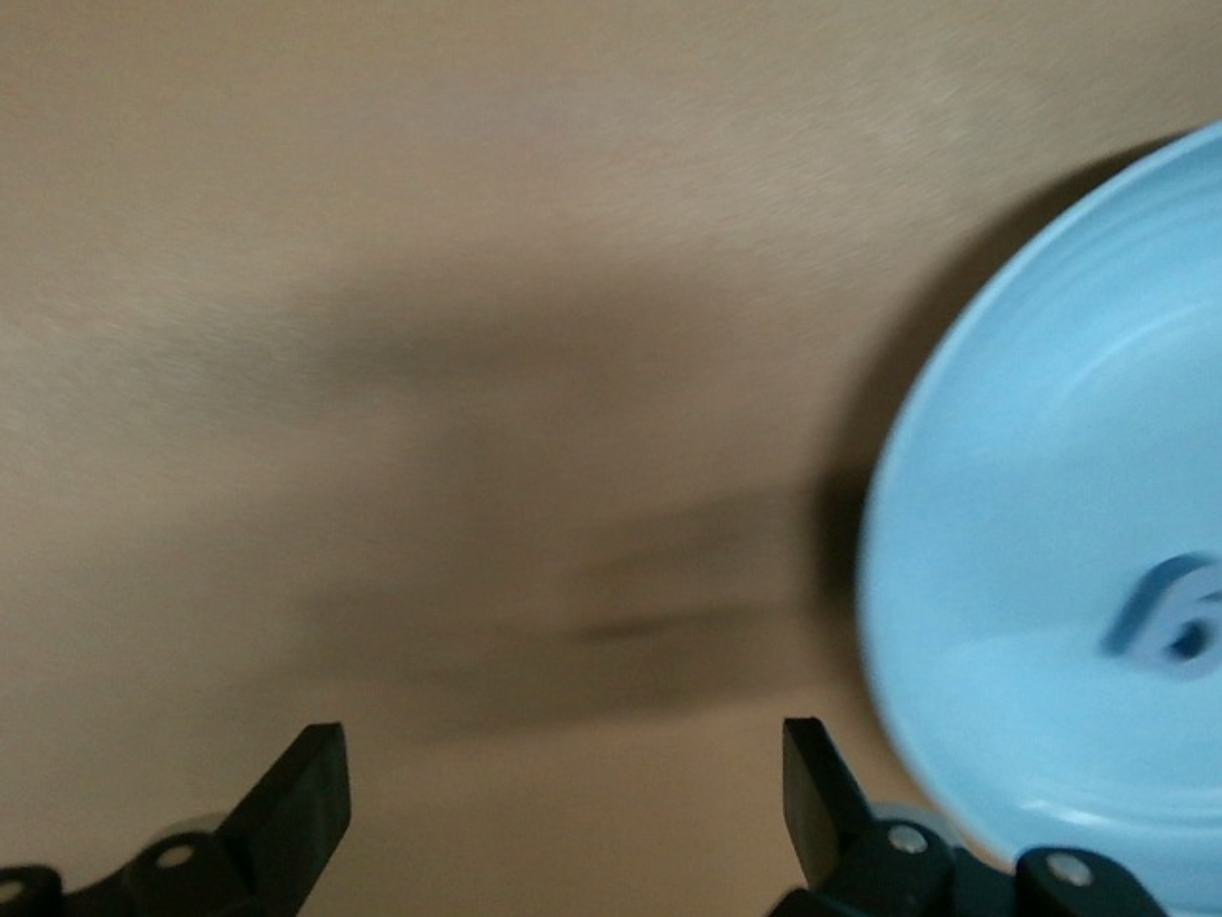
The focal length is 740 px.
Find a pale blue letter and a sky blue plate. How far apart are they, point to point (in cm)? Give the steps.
Pale blue letter: at (1169, 619), depth ≈ 18.3 cm
Sky blue plate: at (1032, 575), depth ≈ 18.8 cm
Gap across the image ≈ 3.4 cm
Depth gap = 18.8 - 18.3 = 0.5 cm
Distance = √(gap across the image² + depth gap²) = √(3.4² + 0.5²) = 3.4 cm
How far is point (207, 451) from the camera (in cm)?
19.7
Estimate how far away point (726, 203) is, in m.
0.174
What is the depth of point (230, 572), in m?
0.206
